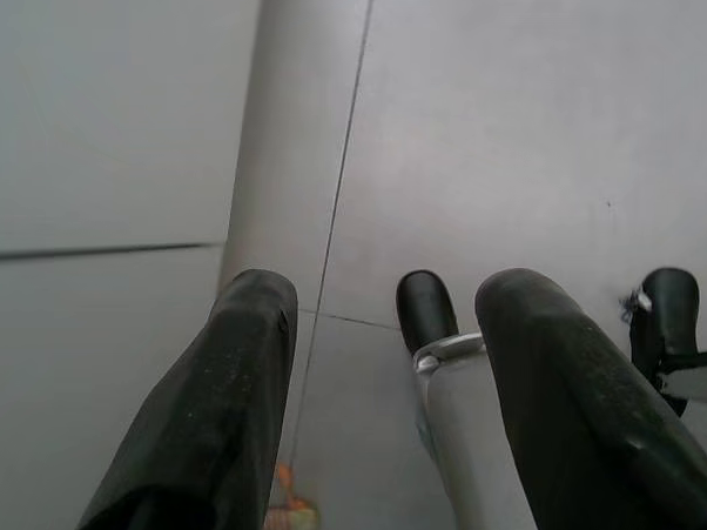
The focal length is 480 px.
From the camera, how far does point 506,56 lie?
589 mm

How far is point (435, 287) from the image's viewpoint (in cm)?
60.8

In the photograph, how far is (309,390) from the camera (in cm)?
65.7

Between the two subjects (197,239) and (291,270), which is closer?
(197,239)

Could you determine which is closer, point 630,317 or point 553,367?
point 553,367

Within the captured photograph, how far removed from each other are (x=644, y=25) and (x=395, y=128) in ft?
1.05

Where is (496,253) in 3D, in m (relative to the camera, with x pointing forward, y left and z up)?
(0.619, -0.185, 0.015)

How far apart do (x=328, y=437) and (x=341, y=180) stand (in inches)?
13.79

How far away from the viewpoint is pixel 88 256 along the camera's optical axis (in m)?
0.33

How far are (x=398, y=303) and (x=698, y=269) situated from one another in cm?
37.9

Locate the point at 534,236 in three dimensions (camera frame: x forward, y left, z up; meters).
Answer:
(0.610, -0.233, 0.036)

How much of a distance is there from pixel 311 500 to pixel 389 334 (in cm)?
25.9

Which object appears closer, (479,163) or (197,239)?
(197,239)

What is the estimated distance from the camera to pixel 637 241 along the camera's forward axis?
59.6 cm

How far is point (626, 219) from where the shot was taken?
595mm

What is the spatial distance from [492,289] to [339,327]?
1.819 ft

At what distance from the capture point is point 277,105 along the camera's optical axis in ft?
2.03

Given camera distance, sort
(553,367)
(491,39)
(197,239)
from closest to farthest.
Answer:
(553,367) → (197,239) → (491,39)

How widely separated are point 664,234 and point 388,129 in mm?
371

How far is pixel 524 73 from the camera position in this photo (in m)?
0.59

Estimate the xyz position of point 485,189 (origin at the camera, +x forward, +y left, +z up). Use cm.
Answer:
(61.0, -16.9, 9.6)

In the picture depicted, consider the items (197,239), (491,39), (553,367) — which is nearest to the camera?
(553,367)

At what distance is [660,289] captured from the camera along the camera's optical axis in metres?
0.59
